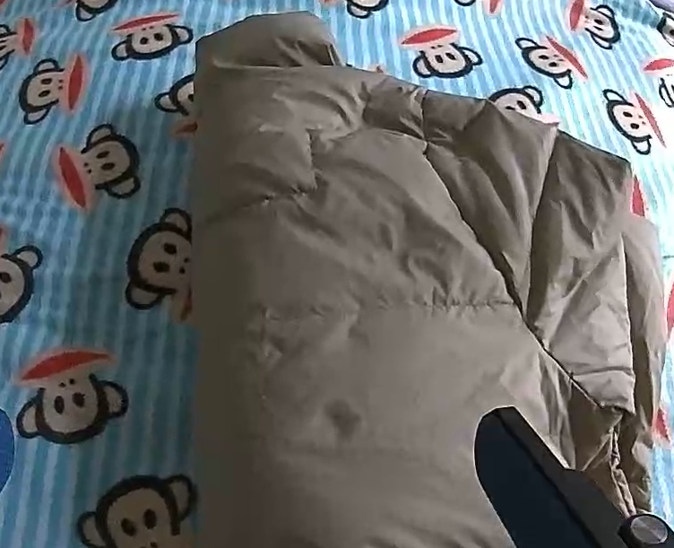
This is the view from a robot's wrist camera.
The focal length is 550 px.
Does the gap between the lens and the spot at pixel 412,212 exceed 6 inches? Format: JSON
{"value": true}
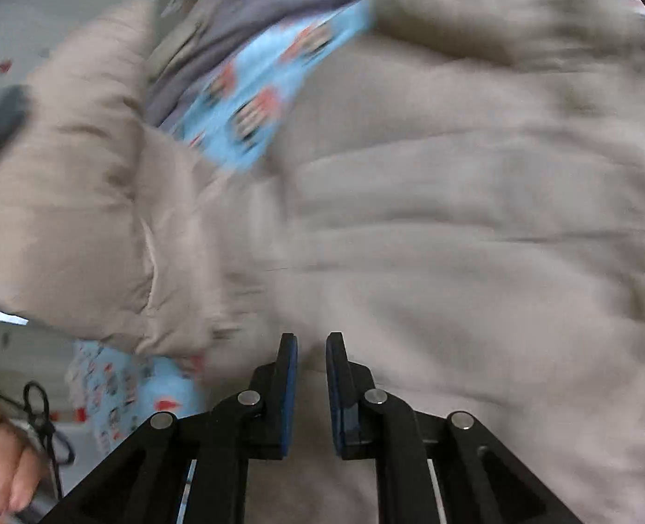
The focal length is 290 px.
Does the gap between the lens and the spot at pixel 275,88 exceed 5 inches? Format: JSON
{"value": true}
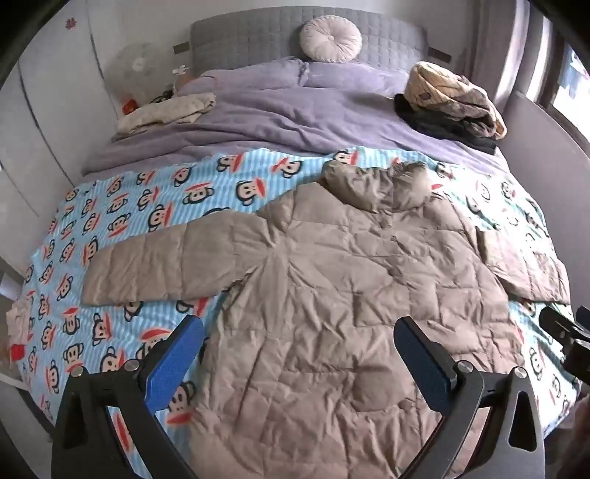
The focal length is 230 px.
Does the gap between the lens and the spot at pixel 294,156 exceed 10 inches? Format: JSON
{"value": true}
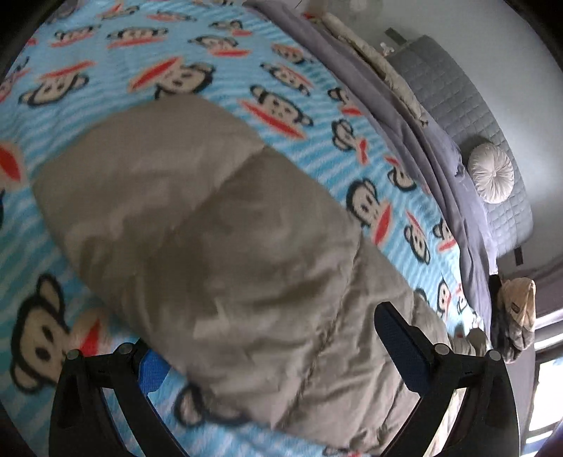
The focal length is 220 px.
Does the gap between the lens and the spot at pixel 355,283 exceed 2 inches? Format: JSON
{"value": true}
